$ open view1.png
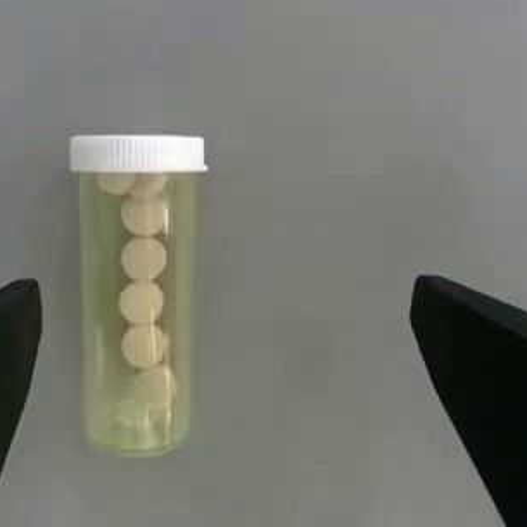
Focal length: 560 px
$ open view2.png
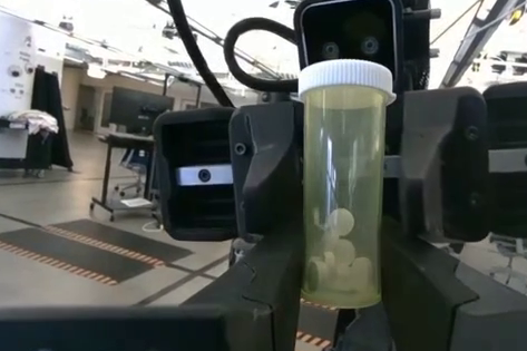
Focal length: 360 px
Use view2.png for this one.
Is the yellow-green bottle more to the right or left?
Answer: Right.
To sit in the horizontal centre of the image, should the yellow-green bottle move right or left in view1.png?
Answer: Right.
